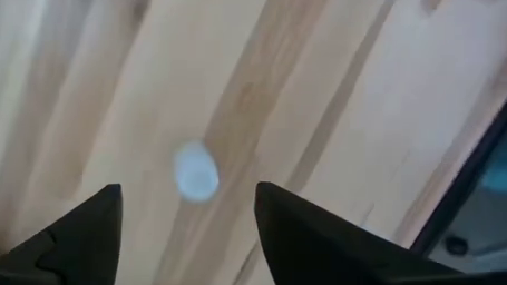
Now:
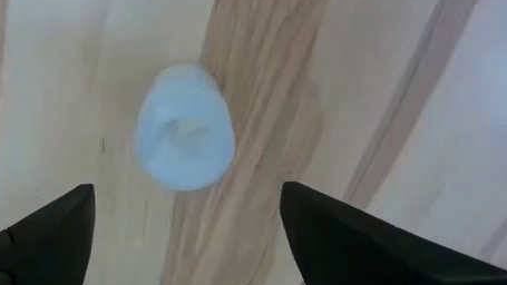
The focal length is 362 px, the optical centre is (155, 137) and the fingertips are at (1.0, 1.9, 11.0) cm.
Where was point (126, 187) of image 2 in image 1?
[155, 197]
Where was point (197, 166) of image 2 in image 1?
[199, 190]
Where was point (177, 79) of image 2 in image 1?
[192, 147]
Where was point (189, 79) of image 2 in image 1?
[198, 148]
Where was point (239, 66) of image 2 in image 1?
[221, 144]
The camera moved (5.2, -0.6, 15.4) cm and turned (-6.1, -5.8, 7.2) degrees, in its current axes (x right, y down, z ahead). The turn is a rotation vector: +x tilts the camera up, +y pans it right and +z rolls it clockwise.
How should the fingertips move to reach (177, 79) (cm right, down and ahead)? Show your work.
Same point in image 1: (192, 147)
Lens distortion: small
With the camera's turn undone = (192, 147) rotated by (6.1, 5.8, -7.2) degrees = (228, 101)
Parallax in x = 228 - 177 = 51 px
Pixels from centre = 228 - 155 = 73 px
Depth = (focal length * move right - pixels from centre * move ahead) / parallax = (362 * 5.2 - 73 * 15.4) / 51 = (1882.4 - 1124.2) / 51 = 758.2 / 51 = 14.9 cm
Right of the camera = (x - centre x) * depth / focal length = (177 - 155) * 14.9 / 362 = 0.9 cm
Down from the camera = (y - centre y) * depth / focal length = (79 - 137) * 14.9 / 362 = -2.4 cm
Offset = (right, down, depth) - fingertips = (0.9, -2.4, 14.9) - (1.0, 1.9, 11.0) = (-0.1, -4.3, 3.9) cm
Between the fingers? no
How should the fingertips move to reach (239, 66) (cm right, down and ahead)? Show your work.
Same point in image 1: (221, 144)
Lens distortion: small
With the camera's turn undone = (221, 144) rotated by (6.1, 5.8, -7.2) degrees = (258, 94)
Parallax in y = 94 - 66 = 28 px
Pixels from centre = 94 - 137 = -43 px
Depth = (focal length * move down - pixels from centre * move ahead) / parallax = (362 * (-0.6) - (-43) * 15.4) / 28 = (-217.2 - (-662.2)) / 28 = 445 / 28 = 15.9 cm
Right of the camera = (x - centre x) * depth / focal length = (239 - 155) * 15.9 / 362 = 3.7 cm
Down from the camera = (y - centre y) * depth / focal length = (66 - 137) * 15.9 / 362 = -3.1 cm
Offset = (right, down, depth) - fingertips = (3.7, -3.1, 15.9) - (1.0, 1.9, 11.0) = (2.7, -5.0, 4.9) cm
Between the fingers? no
